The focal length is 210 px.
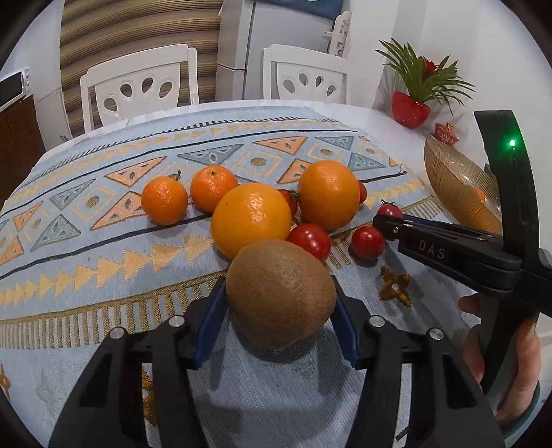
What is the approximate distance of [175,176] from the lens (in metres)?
0.209

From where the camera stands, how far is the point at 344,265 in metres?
0.166

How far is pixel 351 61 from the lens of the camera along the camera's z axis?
2.156 ft

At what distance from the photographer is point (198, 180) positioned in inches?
6.61

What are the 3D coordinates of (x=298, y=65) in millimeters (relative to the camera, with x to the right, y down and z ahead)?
(73, -532, 547)

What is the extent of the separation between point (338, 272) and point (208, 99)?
174.3 centimetres

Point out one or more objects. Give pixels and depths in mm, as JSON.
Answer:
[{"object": "kiwi", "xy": [280, 293], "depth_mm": 84}, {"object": "cloth", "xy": [104, 241], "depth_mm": 143}]

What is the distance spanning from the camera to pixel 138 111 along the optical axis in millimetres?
450

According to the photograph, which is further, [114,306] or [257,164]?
[257,164]

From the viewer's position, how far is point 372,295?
0.149 meters

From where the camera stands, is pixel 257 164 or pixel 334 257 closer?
pixel 334 257

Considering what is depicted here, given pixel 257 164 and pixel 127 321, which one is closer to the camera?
pixel 127 321

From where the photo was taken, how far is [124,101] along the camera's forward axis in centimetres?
41.3

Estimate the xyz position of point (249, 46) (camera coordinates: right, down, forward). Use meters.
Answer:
(-0.132, -0.904, 0.766)

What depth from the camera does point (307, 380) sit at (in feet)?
0.340

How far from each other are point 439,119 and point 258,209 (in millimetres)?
897

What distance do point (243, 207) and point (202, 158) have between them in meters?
0.143

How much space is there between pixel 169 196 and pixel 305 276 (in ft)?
0.398
